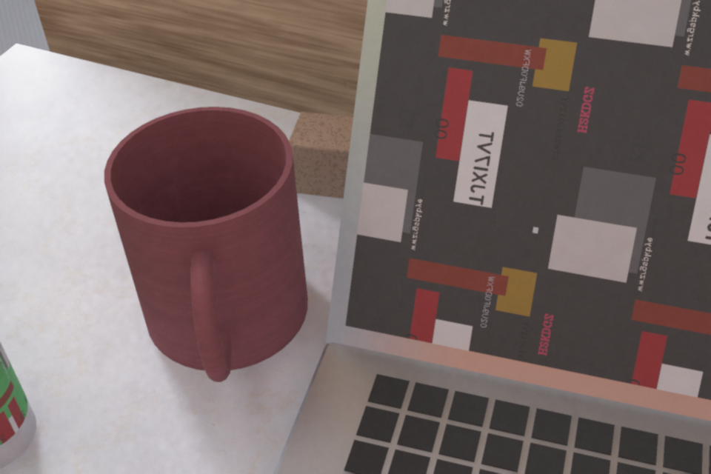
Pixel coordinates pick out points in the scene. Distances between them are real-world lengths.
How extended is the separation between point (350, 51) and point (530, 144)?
0.23 meters

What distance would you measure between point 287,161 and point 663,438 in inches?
8.24

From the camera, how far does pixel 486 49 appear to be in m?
0.41

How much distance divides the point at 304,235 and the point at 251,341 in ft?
0.32

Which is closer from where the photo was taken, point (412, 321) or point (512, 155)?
point (512, 155)

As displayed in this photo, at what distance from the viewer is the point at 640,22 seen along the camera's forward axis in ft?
1.28

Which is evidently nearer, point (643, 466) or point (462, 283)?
point (643, 466)

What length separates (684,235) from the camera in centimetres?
40.3

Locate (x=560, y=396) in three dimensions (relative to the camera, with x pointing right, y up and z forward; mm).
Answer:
(95, -74, 427)

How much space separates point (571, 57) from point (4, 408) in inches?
11.55

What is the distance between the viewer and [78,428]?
0.44 m

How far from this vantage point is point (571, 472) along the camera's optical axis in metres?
0.40

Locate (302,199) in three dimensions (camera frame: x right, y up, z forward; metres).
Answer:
(-0.032, 0.022, 0.550)

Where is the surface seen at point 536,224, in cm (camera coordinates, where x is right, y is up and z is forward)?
(8.2, 0.6, 41.8)

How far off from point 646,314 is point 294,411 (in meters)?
0.17

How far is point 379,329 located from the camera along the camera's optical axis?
0.45 metres

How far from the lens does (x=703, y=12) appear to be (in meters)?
0.38

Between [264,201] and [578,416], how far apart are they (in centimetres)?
17.3

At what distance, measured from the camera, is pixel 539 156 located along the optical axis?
412 millimetres

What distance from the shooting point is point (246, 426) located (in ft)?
1.43
